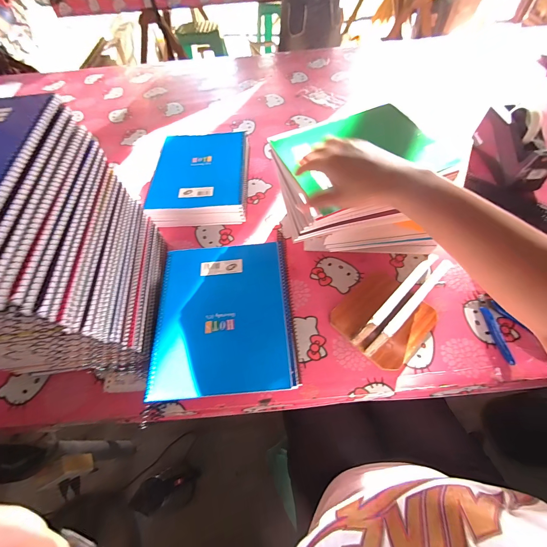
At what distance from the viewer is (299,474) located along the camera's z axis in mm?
509

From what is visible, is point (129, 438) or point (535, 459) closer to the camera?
point (535, 459)

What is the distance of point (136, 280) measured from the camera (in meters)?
0.427

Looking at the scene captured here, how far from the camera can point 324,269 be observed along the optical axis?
0.525m

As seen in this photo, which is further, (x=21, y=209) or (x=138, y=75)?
(x=138, y=75)

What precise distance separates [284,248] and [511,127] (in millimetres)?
559

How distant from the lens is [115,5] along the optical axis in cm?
151.0

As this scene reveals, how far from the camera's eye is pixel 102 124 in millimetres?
819

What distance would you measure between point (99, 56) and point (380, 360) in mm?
2757

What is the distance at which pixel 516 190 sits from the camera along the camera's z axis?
0.594 m

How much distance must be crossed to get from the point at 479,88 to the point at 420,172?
107.5 centimetres

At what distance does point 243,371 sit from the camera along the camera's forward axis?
1.251ft

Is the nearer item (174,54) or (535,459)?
(535,459)

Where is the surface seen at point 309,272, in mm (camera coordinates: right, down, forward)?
(71, -2, 524)

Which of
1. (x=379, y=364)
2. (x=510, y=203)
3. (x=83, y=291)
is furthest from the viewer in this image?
(x=510, y=203)

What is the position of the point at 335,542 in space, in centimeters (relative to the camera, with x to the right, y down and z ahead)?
(5.2, 22.8, 22.8)

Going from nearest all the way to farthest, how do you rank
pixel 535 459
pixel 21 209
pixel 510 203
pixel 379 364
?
1. pixel 21 209
2. pixel 379 364
3. pixel 510 203
4. pixel 535 459

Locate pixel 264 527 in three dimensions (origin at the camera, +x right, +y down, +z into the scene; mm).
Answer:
(-31, 843, 891)

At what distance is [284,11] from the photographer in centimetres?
141.2

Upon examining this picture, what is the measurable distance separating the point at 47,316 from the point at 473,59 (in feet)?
5.469

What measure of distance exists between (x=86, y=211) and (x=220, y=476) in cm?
100.5

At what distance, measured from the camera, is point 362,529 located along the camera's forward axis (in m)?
0.232

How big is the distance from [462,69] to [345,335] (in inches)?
51.95
